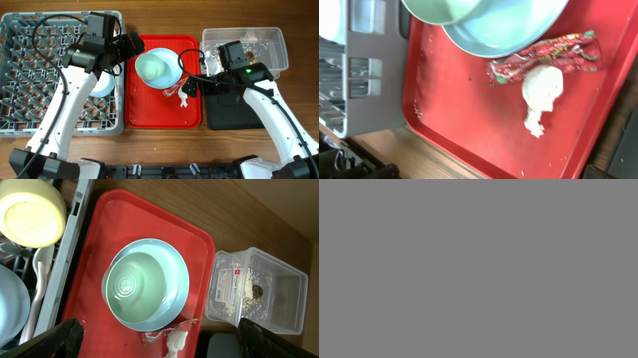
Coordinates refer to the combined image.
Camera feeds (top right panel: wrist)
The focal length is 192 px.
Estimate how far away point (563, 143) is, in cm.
22.4
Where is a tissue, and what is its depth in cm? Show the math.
Position in the image: (541, 91)
Opposite edges: (522, 91), (552, 105)
Span in the image = sqrt((552 - 522)^2 + (105 - 91)^2) = 33 px
Actual span: about 3.7 cm
Distance = focal length * actual span / span in the image = 192 * 3.7 / 33 = 21.5 cm
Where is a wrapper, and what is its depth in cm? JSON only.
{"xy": [552, 54], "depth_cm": 20.3}
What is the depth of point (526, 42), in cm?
21.3
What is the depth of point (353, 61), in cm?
27.2
